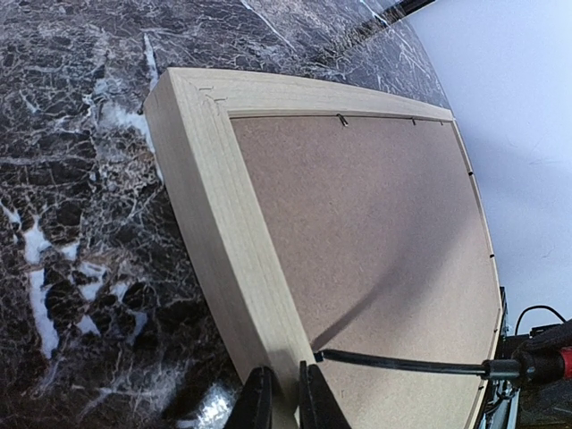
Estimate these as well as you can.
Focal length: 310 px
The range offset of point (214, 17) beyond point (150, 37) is 0.03 m.
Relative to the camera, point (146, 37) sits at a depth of 0.11 m.
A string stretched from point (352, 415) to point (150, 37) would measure 0.20 m.
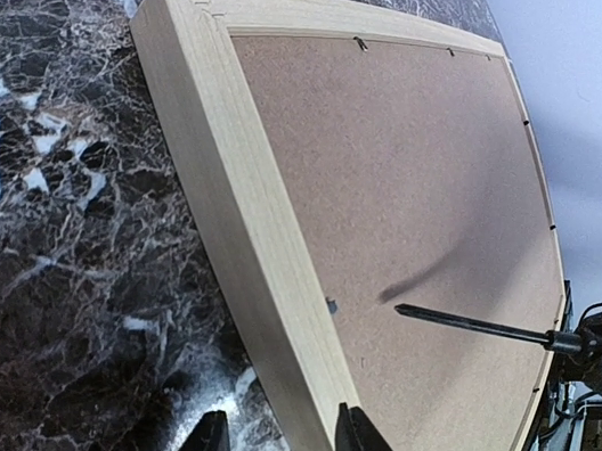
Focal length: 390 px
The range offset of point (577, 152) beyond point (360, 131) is 0.41 m.
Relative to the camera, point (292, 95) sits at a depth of 0.13 m.
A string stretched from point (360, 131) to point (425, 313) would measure 0.08 m.
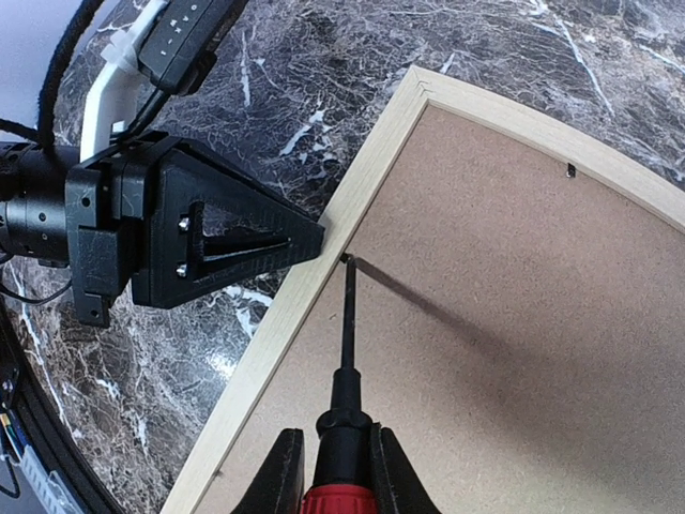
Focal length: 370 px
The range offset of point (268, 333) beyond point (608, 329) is 0.06 m.
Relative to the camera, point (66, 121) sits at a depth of 0.33 m.
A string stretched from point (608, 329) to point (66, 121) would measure 0.52 m.
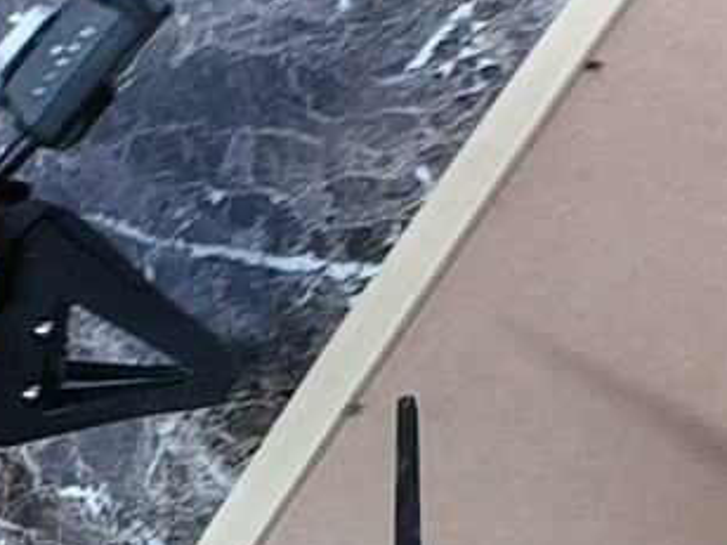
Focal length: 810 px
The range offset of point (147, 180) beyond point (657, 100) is 0.12 m.
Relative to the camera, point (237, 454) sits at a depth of 0.28 m.
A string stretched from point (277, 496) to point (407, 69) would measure 0.18 m.
